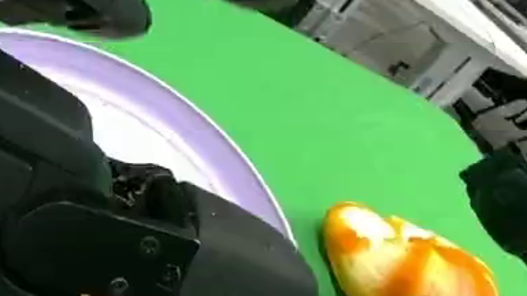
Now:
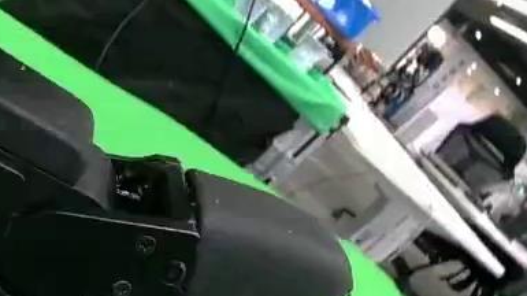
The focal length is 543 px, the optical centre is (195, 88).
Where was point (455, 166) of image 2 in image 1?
[516, 3]
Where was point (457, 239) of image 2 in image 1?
[524, 74]
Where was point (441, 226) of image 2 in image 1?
[506, 63]
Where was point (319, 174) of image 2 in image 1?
[370, 31]
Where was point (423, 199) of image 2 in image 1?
[485, 39]
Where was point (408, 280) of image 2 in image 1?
[472, 123]
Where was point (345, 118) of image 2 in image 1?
out of view
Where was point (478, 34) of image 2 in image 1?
out of view
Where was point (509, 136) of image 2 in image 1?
out of view
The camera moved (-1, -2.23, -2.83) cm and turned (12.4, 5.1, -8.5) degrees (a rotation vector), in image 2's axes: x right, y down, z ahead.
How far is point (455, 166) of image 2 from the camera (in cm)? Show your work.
Match in image 1: (516, 3)
Lens distortion: small
With the camera's turn undone = (516, 3) rotated by (-12.4, -5.1, 8.5) degrees = (454, 165)
Parallax in x = 454 - 455 = -1 px, too small to triangulate
Depth ~ 304.3 cm
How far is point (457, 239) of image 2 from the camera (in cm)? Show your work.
Match in image 1: (524, 74)
Lens distortion: small
With the camera's turn undone = (524, 74) rotated by (-12.4, -5.1, 8.5) degrees = (459, 235)
Parallax in y = 235 - 239 = -4 px, too small to triangulate
Depth ~ 120.4 cm
